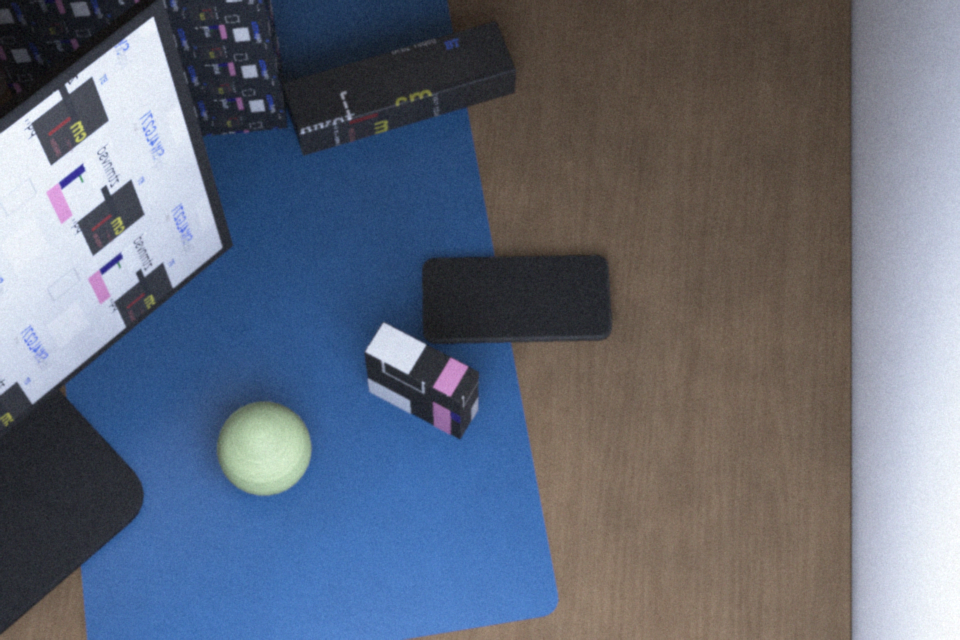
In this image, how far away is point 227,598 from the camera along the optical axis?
4.133 feet

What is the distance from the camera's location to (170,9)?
4.025 feet

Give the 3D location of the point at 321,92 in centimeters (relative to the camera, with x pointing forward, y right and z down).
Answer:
(137.2, -12.2, -17.5)

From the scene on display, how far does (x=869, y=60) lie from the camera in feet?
4.481

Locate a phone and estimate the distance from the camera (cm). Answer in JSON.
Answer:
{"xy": [516, 299], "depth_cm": 133.9}

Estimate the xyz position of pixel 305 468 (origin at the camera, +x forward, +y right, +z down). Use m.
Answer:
(1.262, -0.124, 0.105)

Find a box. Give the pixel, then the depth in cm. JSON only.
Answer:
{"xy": [399, 87], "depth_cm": 137.4}

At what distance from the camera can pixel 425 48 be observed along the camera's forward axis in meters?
1.388

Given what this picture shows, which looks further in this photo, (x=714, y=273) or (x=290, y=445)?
(x=714, y=273)

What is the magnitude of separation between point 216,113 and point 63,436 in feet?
0.894

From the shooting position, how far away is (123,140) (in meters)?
1.051

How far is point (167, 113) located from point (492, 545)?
0.404 meters

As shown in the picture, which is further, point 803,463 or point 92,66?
point 803,463

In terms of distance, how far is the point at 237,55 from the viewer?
1.292m

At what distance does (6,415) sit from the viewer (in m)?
1.199

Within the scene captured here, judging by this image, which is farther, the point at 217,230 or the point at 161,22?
the point at 217,230

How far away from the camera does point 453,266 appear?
4.427 ft

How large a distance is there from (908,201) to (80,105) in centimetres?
54.7

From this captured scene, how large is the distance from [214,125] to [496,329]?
0.275m
